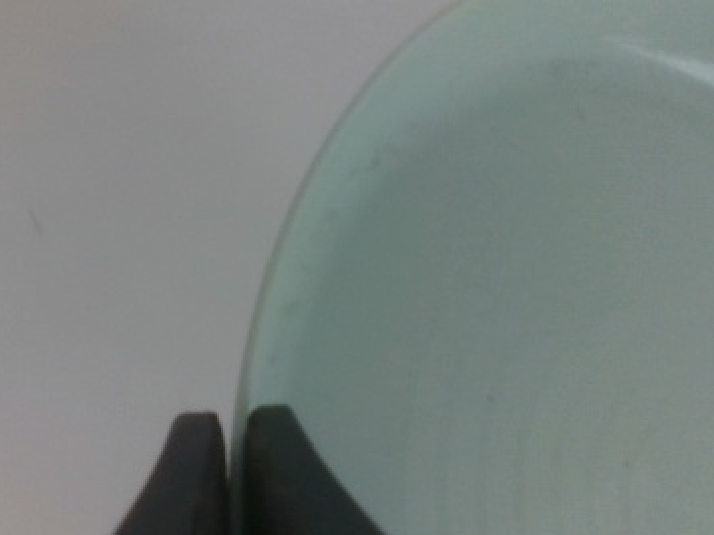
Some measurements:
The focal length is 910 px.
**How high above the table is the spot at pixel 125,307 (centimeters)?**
0.0 cm

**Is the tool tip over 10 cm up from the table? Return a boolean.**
true

